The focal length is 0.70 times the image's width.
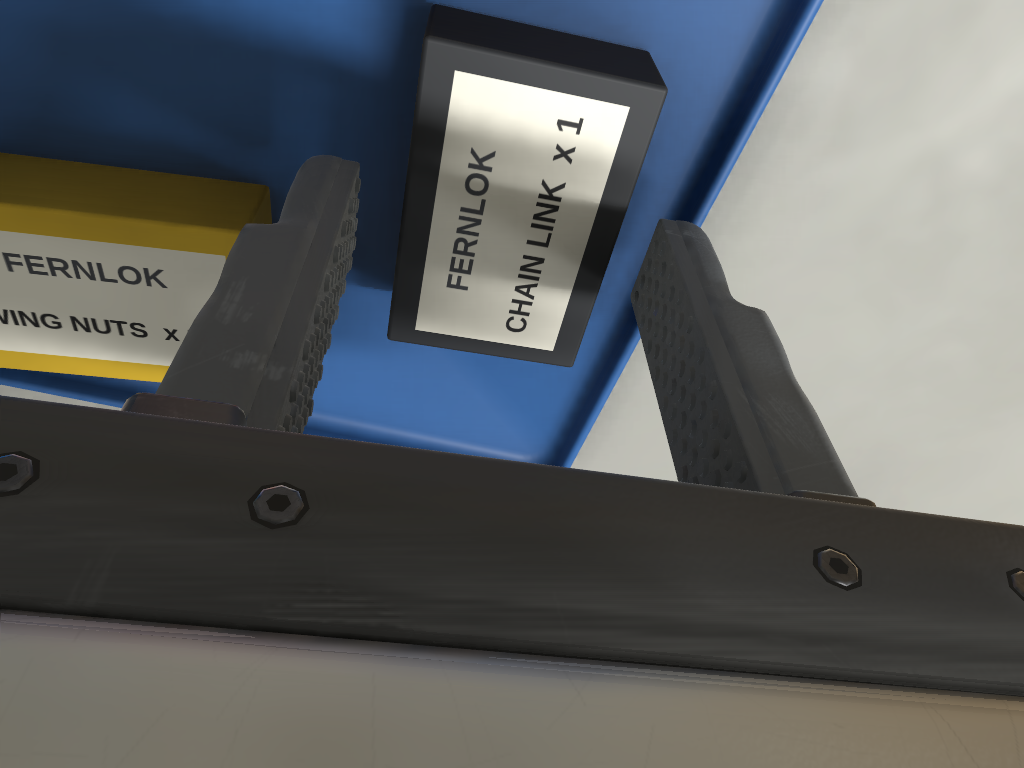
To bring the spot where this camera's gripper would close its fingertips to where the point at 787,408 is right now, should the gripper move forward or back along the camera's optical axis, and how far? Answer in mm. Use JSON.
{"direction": "back", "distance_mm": 44}

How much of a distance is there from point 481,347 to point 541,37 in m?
0.07

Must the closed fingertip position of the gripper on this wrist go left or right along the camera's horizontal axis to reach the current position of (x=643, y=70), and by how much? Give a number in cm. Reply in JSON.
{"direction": "right", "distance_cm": 2.6}

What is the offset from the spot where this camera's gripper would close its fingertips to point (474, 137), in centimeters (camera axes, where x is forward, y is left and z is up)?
(-1.3, 0.6, 1.5)

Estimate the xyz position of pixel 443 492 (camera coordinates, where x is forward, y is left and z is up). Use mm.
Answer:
(64, 6, -10)

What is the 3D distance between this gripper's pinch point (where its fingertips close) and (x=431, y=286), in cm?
2.1

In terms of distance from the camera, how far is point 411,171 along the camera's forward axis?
0.14 m

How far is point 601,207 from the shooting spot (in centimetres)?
14.7

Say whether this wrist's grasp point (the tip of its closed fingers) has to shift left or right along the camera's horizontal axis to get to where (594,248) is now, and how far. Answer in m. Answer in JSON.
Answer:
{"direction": "right", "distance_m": 0.019}

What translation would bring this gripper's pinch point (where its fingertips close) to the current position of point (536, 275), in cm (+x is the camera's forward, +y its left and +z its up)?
(0.8, -0.7, -0.8)

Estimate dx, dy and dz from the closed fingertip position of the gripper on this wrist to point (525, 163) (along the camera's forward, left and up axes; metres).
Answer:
(-0.009, -0.004, 0.012)

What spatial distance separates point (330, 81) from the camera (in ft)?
0.49

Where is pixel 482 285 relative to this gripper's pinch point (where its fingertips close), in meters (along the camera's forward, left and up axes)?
(0.009, 0.005, -0.010)

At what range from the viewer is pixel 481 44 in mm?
128

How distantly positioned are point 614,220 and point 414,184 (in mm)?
41

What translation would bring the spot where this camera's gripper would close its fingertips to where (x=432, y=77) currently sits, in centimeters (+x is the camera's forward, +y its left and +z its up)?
(-2.0, 1.3, 2.4)

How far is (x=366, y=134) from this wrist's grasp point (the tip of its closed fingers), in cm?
3.9

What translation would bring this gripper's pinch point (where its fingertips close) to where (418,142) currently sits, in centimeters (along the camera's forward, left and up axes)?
(-1.2, 1.6, 1.5)

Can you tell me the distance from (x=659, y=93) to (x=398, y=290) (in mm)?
67

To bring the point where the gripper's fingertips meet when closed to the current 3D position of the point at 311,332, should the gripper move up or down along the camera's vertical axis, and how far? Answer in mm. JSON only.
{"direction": "down", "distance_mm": 24}
